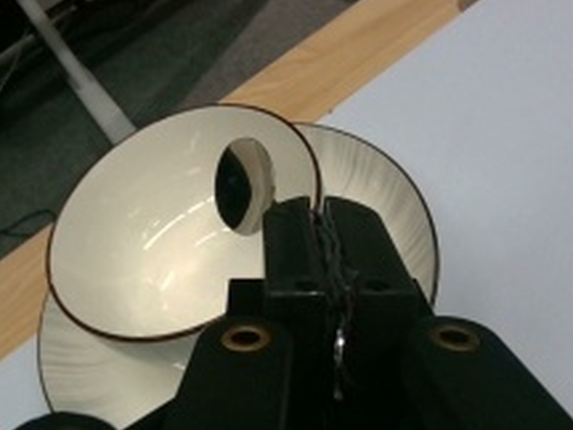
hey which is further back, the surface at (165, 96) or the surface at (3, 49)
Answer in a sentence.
The surface at (3, 49) is further.
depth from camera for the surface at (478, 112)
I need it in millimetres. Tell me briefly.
Depth: 307 millimeters.
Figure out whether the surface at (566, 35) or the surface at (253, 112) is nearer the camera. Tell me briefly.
The surface at (253, 112), it seems.
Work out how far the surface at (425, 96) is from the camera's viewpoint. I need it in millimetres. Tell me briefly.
Estimated at 325 millimeters.
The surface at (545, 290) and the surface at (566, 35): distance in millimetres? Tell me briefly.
Approximately 163 millimeters.
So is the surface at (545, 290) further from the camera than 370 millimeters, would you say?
Nope
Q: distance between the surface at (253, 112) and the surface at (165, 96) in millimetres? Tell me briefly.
Roughly 1375 millimeters.
